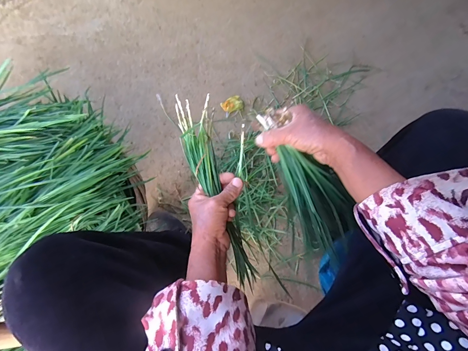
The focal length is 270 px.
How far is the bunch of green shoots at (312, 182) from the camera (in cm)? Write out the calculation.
Edge pixels: (272, 115), (325, 250)
Real span ≈ 22.1 cm
Span in pixels = √((325 − 272)² + (250 − 115)²) = 145 px
Depth = focal length × real span ÷ span in pixels = 270 × 22.1 ÷ 145 = 41.2 cm
